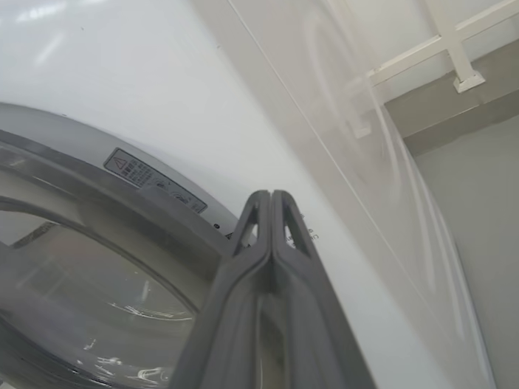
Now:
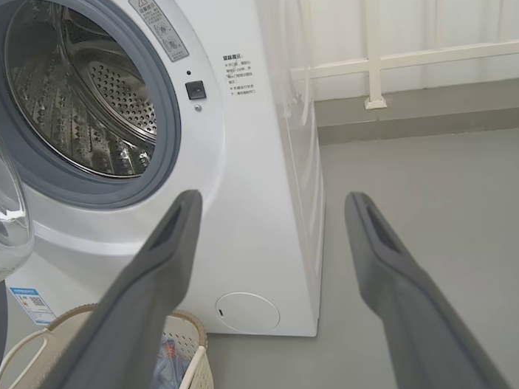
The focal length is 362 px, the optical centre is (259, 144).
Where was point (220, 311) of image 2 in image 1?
out of view
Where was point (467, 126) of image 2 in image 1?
out of view
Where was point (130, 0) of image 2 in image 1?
[106, 164]
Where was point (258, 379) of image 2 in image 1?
out of view
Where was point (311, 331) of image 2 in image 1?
out of view
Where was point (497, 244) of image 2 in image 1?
out of view
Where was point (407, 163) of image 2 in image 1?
out of view
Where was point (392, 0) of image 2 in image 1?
out of view
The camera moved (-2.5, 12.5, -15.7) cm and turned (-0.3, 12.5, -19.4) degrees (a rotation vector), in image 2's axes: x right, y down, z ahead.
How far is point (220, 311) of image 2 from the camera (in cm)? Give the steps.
In image 1: out of view, so can't triangulate
Depth ~ 58.0 cm
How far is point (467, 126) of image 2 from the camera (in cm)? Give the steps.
In image 1: out of view, so can't triangulate
Depth ~ 112.9 cm
